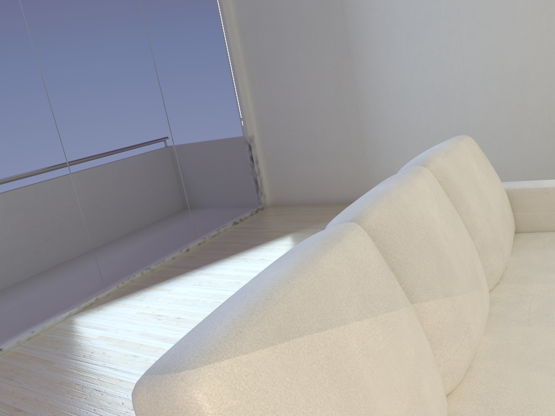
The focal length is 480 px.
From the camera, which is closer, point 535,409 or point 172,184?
point 535,409

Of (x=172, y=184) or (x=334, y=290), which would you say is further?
(x=172, y=184)

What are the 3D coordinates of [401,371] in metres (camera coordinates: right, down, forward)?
(0.24, 0.32, 0.94)

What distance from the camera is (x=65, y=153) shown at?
3.18 meters

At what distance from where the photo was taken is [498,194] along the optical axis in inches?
76.6

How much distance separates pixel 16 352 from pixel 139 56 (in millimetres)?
2266

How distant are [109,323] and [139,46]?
211cm

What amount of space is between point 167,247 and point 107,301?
0.75 metres

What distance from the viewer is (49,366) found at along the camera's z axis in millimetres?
2533

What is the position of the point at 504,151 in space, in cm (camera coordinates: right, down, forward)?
(177, -44, 376)

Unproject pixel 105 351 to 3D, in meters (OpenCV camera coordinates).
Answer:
(-0.92, 0.77, 2.57)

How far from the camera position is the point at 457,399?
118 cm

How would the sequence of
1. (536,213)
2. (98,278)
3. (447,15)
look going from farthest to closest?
1. (447,15)
2. (98,278)
3. (536,213)

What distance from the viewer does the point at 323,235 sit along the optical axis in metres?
1.04

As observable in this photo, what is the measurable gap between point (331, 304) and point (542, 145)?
11.1 feet

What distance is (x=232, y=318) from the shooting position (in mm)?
754

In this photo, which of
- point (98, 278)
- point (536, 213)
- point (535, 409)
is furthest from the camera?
point (98, 278)

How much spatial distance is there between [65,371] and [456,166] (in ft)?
6.93

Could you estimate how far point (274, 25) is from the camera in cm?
445

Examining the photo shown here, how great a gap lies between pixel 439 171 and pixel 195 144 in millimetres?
2919

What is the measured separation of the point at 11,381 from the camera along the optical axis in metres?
2.45

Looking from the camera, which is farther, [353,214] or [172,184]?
[172,184]

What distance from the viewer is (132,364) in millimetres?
2390
